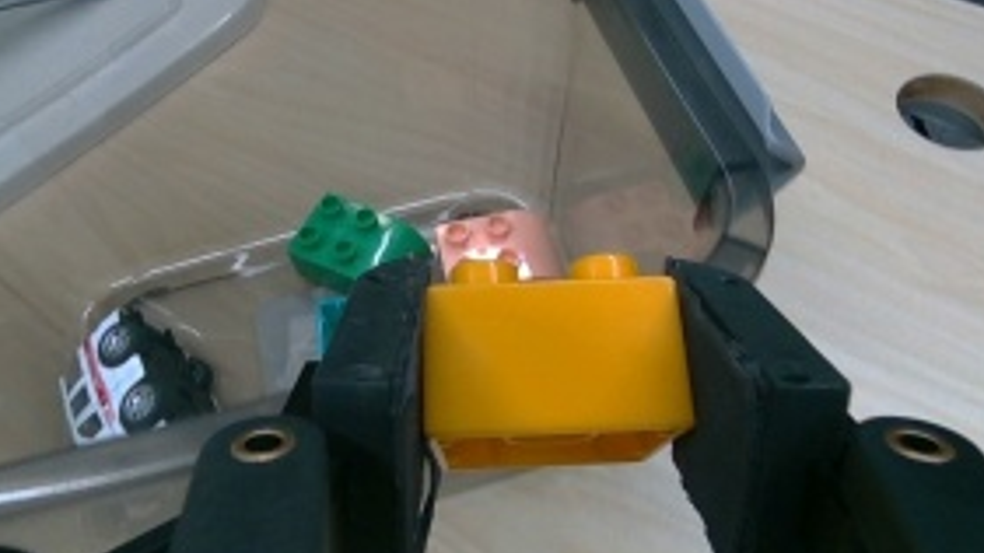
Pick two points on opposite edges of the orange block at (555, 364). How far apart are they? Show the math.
Physical size ≈ 2.3 cm
Endpoints: (551, 282), (561, 464)
Size in pixels = √((561 − 551)² + (464 − 282)²) = 182 px
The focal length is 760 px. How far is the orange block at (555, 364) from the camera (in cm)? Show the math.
Depth = focal length × physical size / size in pixels = 760 × 2.3 / 182 = 9.6 cm
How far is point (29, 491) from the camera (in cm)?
14.2
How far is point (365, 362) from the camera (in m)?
0.076
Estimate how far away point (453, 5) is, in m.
0.266
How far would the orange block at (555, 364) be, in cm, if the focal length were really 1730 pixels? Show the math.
Depth = focal length × physical size / size in pixels = 1730 × 2.3 / 182 = 21.9 cm
